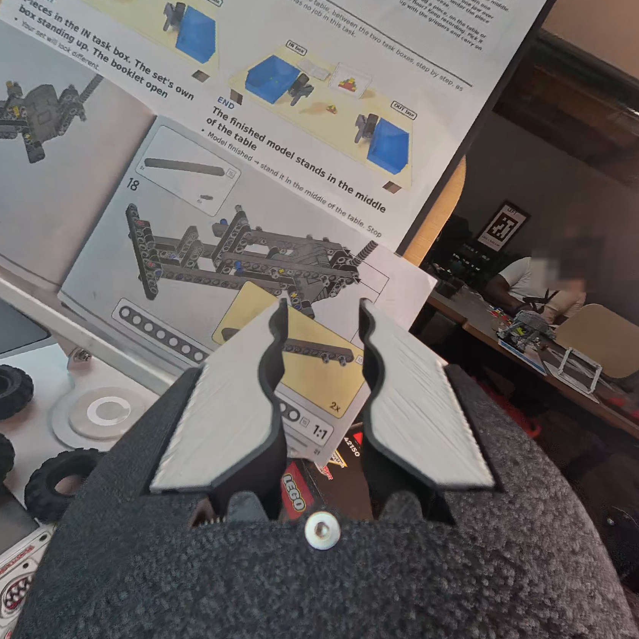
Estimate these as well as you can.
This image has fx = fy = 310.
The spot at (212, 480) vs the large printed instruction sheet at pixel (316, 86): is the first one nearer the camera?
yes
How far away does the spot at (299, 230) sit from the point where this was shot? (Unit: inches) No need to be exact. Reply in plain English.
In camera coordinates, the spot at (299, 230) has a depth of 7 in.
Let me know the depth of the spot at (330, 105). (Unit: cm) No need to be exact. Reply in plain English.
The camera is separated from the spot at (330, 105) by 18 cm.
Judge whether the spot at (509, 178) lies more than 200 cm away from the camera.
yes
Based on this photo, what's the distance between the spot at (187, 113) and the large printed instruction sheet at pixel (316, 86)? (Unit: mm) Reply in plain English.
The distance separating the spot at (187, 113) and the large printed instruction sheet at pixel (316, 86) is roughly 78 mm.
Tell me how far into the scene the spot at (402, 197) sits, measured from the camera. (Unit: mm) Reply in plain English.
From where the picture was taken, the spot at (402, 197) is about 179 mm away.
